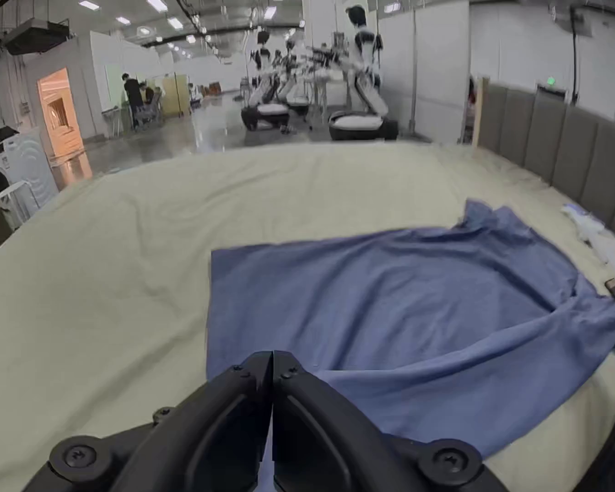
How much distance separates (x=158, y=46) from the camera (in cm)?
512.5

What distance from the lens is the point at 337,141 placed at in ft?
8.53

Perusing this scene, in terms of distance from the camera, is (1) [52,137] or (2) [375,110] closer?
(2) [375,110]

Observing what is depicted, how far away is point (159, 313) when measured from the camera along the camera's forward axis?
0.936ft

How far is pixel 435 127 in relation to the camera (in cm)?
280.5

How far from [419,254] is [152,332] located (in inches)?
15.31

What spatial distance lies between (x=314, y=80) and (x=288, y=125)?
0.82 m

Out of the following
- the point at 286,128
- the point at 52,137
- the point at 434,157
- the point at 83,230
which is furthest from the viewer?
the point at 52,137

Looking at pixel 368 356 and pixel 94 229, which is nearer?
pixel 368 356

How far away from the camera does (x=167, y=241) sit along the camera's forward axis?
16.52 inches

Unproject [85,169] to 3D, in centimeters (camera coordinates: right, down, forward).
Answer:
(-336.6, -120.0, 287.3)

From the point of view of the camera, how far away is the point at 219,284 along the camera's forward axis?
1.082 ft

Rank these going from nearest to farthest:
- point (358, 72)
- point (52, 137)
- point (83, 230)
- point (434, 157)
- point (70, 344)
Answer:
point (70, 344) < point (83, 230) < point (434, 157) < point (358, 72) < point (52, 137)

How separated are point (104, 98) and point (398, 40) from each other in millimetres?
6797

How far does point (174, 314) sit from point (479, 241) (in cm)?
49.8

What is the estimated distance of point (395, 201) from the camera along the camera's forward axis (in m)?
0.55

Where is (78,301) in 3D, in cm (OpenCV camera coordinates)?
(-34.3, 8.9, 28.3)

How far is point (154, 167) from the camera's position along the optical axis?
2.682ft

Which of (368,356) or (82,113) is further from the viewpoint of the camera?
(82,113)

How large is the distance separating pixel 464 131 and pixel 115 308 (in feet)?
10.42

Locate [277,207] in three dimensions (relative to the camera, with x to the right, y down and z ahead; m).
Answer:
(-0.060, -0.078, 0.523)

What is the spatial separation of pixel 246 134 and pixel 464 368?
152.52 inches

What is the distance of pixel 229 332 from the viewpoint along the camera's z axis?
268mm
